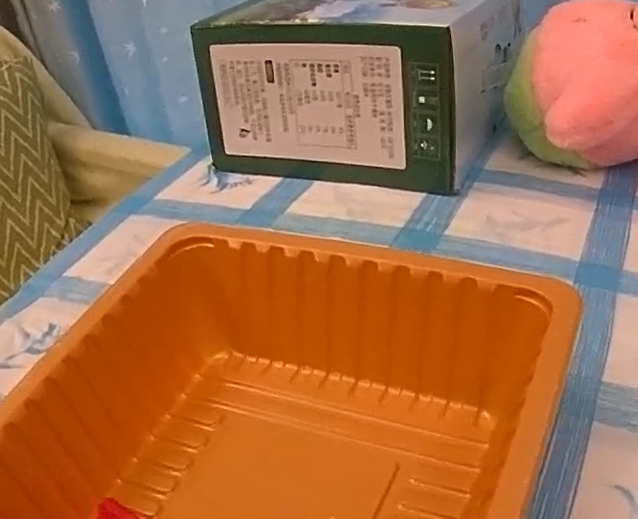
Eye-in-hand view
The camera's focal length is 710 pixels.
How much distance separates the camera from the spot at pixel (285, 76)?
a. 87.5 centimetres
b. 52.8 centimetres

b.

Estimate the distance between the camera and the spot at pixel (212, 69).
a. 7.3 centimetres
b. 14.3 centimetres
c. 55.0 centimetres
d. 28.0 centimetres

c.

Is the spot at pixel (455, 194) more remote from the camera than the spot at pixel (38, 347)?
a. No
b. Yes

b.

